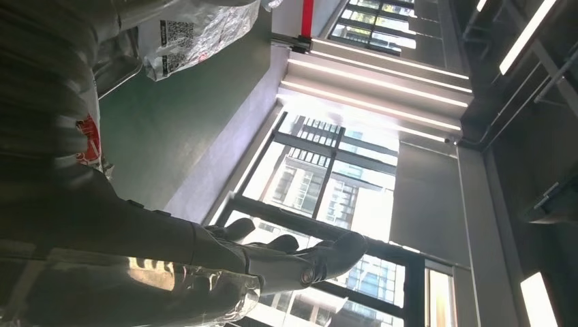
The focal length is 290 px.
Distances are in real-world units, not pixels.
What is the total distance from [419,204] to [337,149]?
1228 millimetres

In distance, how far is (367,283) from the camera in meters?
2.785

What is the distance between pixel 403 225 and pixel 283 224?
4.121 ft

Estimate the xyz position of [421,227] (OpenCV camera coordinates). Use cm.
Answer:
(138.1, 61.9, 302.0)

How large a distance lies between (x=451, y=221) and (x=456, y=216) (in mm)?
92

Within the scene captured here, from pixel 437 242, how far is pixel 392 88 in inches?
72.73

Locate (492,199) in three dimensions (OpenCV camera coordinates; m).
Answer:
(2.081, 0.325, 2.959)

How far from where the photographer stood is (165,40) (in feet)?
1.166

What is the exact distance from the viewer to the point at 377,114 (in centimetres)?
355.8

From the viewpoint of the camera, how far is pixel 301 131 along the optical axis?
4.150m

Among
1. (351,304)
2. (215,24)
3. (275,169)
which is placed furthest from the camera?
(275,169)

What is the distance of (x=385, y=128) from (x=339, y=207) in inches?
47.04

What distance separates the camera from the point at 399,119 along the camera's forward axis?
351.5 centimetres

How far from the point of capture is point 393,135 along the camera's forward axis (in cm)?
378.5

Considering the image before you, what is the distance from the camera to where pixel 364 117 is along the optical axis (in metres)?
3.687

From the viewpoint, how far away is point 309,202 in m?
3.407

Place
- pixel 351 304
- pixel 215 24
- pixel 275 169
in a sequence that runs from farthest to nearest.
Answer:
pixel 275 169 > pixel 351 304 > pixel 215 24

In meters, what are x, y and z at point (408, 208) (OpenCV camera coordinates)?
(1.308, 0.442, 3.172)

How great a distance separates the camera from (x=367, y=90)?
11.999 feet

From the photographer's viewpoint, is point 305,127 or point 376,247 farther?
point 305,127

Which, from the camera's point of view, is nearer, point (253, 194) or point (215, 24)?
point (215, 24)

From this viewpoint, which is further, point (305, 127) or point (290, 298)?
point (305, 127)

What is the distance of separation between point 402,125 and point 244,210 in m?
2.152
